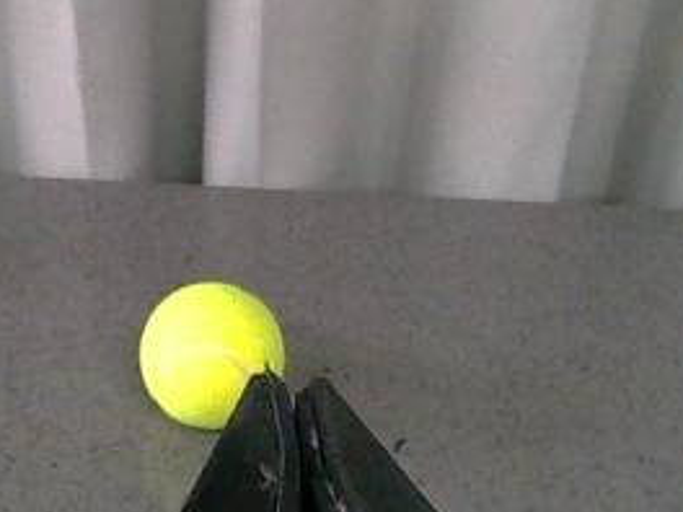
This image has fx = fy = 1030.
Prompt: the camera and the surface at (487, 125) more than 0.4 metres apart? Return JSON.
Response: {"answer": true}

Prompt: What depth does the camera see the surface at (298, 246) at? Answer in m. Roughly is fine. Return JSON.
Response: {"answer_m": 0.64}

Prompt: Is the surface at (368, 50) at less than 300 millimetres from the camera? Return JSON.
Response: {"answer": false}

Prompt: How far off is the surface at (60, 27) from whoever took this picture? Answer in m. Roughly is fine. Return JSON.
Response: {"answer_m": 0.61}

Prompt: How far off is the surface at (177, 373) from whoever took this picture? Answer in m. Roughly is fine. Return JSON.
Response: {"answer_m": 0.46}

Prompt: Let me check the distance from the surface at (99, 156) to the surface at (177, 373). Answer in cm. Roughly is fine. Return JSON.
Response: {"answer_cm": 26}

